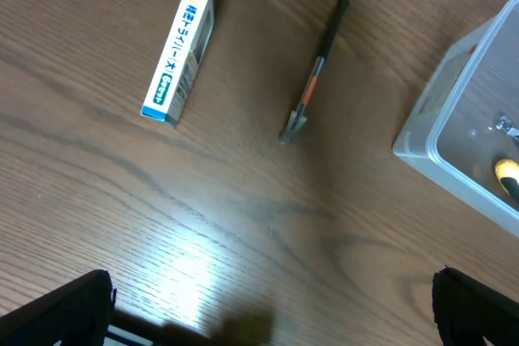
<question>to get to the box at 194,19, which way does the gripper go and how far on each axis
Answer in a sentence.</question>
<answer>The fingertips will meet the box at 194,19 after a gripper-frame move of 7.6 cm left, 7.4 cm up and 23.4 cm forward.</answer>
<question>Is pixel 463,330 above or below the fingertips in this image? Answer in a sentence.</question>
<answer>Pixel 463,330 appears below the fingertips in the image.</answer>
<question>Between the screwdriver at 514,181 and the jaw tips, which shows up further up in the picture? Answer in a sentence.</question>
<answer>The screwdriver at 514,181 is further up in the picture.</answer>
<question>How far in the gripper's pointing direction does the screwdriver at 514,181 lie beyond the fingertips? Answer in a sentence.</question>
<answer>In the gripper's forward direction, the gap from the tips to the screwdriver at 514,181 measures 26.8 cm.</answer>
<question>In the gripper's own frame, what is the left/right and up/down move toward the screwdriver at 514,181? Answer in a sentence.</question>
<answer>It's 28.8 cm right and 10.4 cm down in the gripper's frame.</answer>
